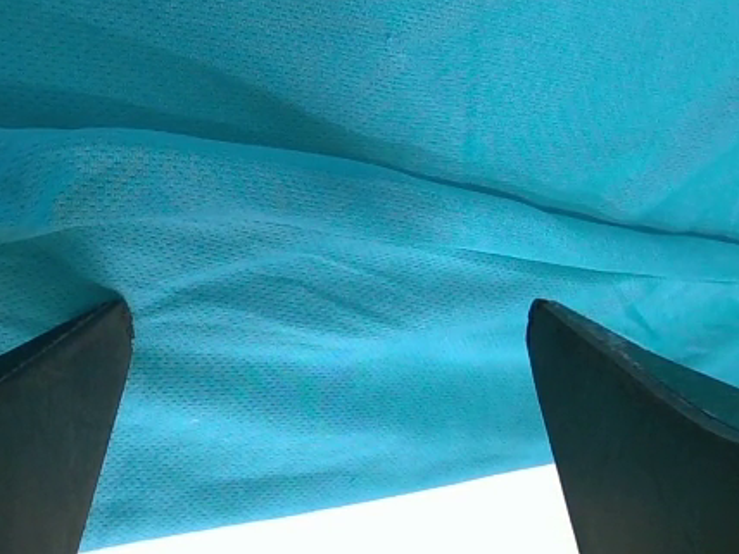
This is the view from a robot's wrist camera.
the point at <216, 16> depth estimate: 5.0 in
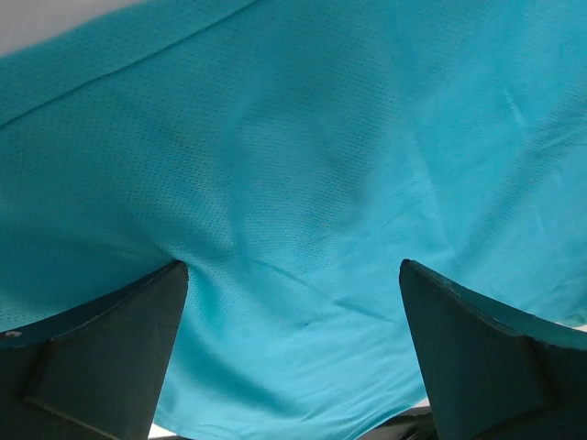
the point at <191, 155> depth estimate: 4.7 in
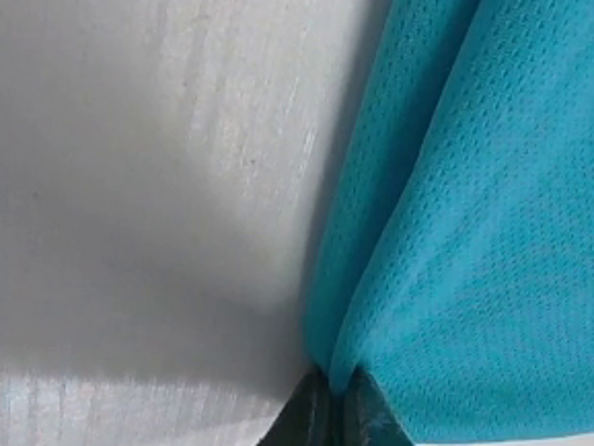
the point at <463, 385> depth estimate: 6.2 in
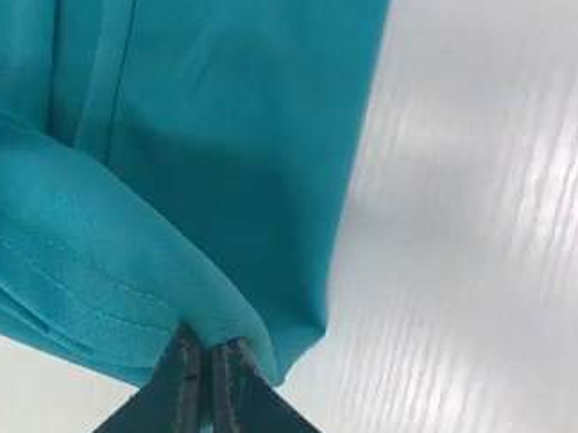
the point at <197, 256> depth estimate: 6.4 in
